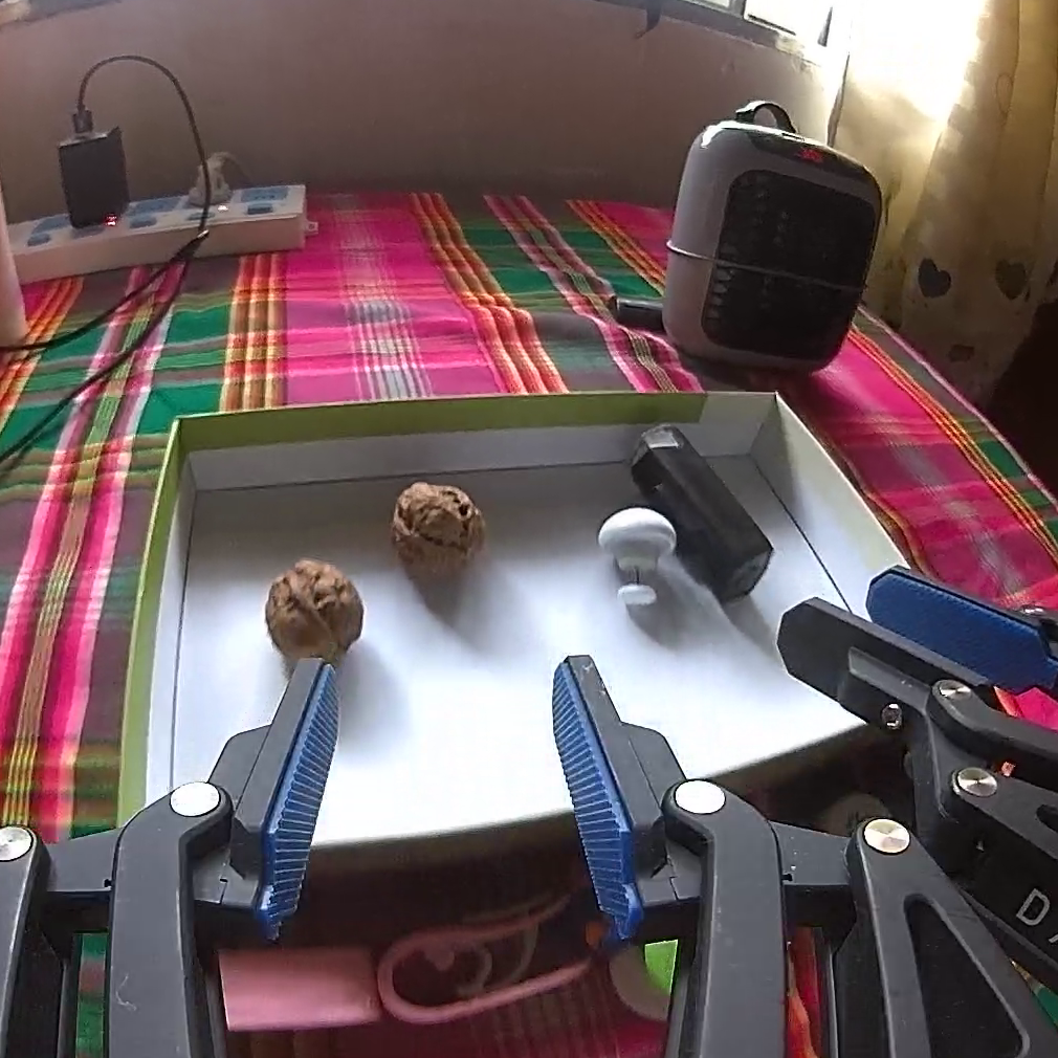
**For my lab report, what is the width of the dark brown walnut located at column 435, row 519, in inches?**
1.1 inches.

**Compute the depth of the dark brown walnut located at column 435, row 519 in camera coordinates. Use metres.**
0.192 metres.

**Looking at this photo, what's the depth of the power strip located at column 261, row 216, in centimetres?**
38.0 centimetres.

